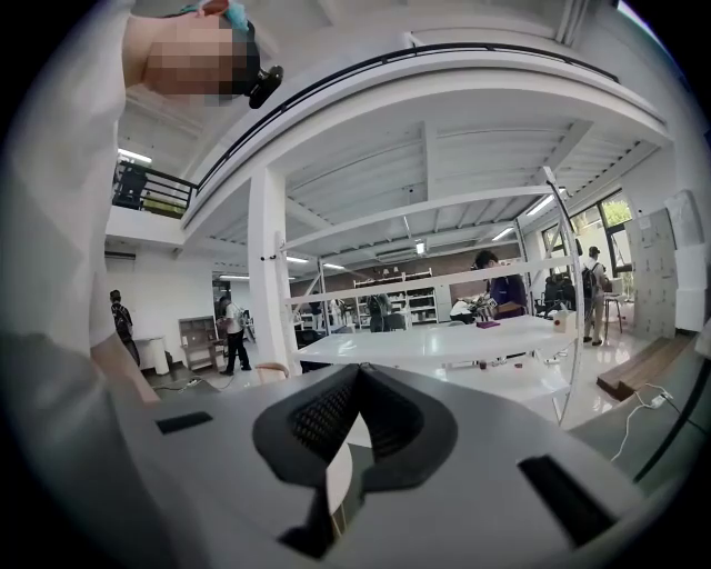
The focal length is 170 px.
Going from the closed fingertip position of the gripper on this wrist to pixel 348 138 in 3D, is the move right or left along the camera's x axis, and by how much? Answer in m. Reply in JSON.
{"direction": "left", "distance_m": 0.099}

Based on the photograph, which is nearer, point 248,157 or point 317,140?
point 317,140

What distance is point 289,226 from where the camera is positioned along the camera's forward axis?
9.233ft

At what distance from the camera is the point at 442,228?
4.233 ft

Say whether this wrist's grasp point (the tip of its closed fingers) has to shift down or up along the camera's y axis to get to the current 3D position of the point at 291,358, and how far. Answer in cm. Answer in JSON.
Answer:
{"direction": "down", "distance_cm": 53.0}

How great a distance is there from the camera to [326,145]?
43.44 inches

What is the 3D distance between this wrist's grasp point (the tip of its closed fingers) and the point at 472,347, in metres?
1.025

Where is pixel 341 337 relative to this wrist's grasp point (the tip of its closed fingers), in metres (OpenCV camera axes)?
(-0.191, 0.472, 1.497)

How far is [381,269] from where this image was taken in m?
5.367

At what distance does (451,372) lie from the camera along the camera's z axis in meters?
1.230

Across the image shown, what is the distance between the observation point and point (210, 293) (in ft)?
10.921

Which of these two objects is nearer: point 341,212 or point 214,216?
point 214,216

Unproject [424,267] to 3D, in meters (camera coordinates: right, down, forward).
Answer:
(2.042, -0.536, 5.249)

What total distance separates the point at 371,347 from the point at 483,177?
2786 mm

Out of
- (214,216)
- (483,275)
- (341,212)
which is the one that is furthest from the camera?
(341,212)

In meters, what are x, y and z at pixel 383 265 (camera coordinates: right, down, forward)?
(0.706, -0.601, 5.335)

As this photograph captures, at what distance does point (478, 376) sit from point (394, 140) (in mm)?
2261

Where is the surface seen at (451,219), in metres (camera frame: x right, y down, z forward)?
(0.646, -0.464, 1.088)

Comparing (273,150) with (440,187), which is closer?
(273,150)

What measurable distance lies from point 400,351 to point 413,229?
0.918 meters

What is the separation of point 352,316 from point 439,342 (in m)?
5.163

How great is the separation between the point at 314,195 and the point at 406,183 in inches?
50.81

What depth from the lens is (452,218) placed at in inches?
41.98

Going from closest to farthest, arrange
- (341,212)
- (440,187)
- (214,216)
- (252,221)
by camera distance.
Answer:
(252,221), (214,216), (440,187), (341,212)

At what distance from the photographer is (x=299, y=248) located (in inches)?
50.23

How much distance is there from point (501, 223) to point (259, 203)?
203.4cm

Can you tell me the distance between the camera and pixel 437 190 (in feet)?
7.527
